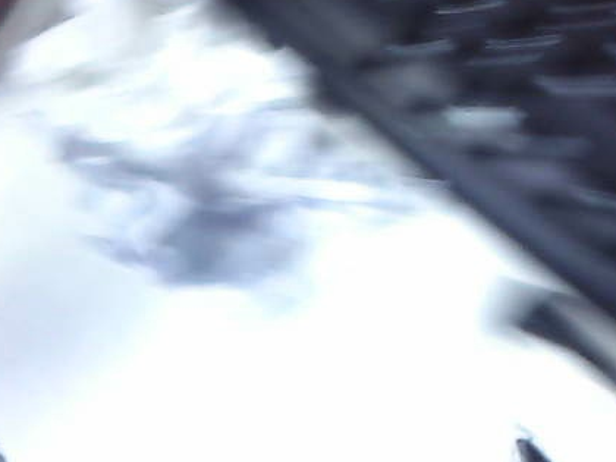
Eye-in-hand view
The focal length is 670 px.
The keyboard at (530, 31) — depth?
About 19.0 cm from the camera.
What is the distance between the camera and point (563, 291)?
18.3 cm from the camera.
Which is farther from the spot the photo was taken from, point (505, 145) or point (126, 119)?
Farther: point (126, 119)
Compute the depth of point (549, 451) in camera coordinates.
19.0 cm from the camera.
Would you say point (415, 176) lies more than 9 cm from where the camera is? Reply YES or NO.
YES.
